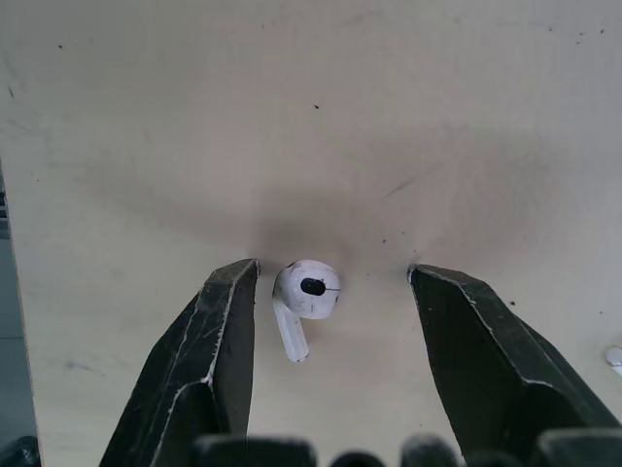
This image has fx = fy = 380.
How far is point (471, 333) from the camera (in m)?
0.08
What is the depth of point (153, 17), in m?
0.08
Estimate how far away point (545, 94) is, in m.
0.09
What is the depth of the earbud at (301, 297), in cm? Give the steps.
Real size: about 2.3 cm
Opposite edges: (282, 338), (319, 263)
Size in the image = sqrt((319 - 282)^2 + (338 - 263)^2) = 84 px
Depth = focal length * real size / size in the image = 380 * 2.3 / 84 = 10.4 cm
